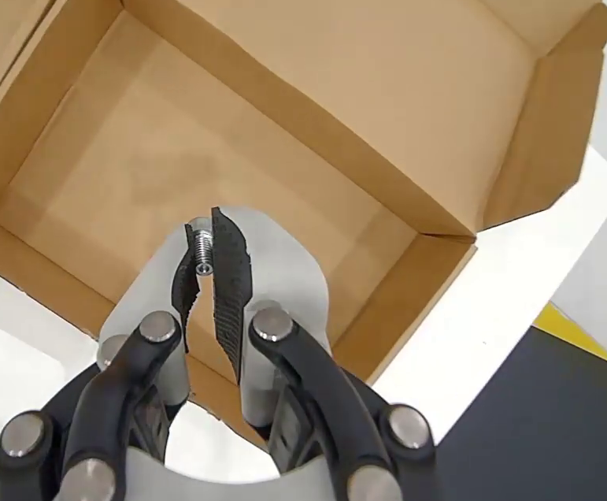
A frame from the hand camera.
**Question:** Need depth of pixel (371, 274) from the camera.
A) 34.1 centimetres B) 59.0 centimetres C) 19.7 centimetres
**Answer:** A)

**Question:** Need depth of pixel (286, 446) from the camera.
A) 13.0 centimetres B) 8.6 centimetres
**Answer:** B)

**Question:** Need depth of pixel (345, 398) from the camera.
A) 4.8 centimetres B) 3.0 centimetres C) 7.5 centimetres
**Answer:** C)

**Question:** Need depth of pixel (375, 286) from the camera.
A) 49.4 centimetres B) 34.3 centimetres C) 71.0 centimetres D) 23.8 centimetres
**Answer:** B)

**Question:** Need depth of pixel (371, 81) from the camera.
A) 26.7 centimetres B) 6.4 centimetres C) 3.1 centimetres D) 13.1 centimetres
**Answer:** A)

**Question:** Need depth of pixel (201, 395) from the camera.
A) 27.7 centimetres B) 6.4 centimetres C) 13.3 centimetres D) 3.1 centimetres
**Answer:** A)

